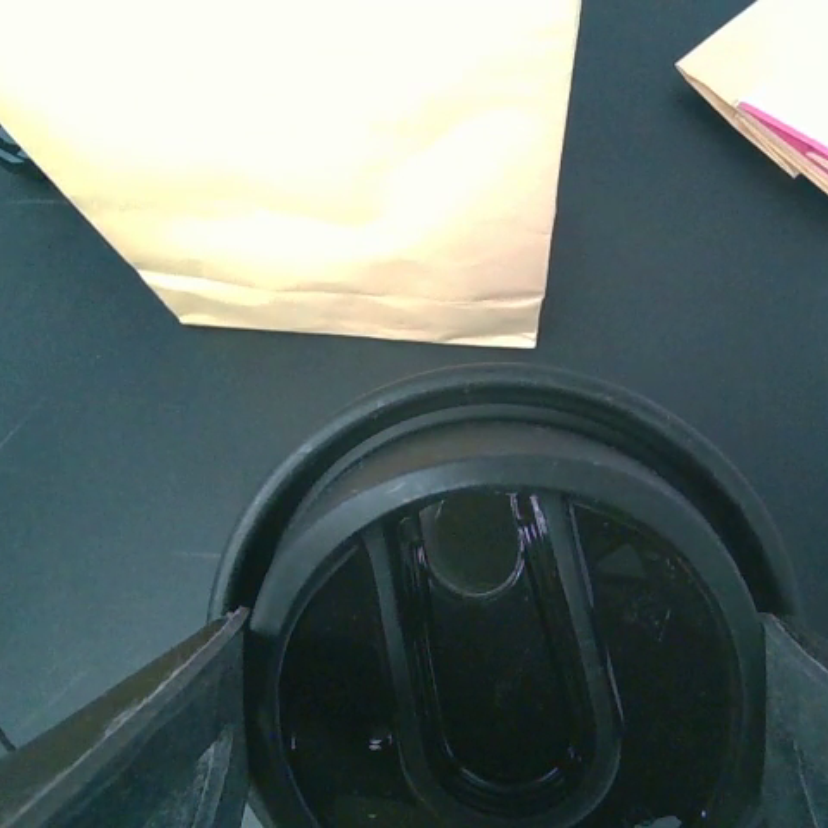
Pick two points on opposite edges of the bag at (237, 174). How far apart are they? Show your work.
Real span ≈ 20.5 cm
Edges: (45, 174), (558, 174)
Span in the image = 558 - 45 = 513 px
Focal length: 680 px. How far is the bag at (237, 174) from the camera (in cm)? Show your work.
Distance from the camera = focal length × real span / span in the image = 680 × 20.5 / 513 = 27.2 cm
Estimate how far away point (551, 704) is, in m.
0.098
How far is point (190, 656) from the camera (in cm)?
7.6
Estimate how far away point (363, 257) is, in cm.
30.9
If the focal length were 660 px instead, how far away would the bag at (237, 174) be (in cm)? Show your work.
Distance from the camera = focal length × real span / span in the image = 660 × 20.5 / 513 = 26.4 cm
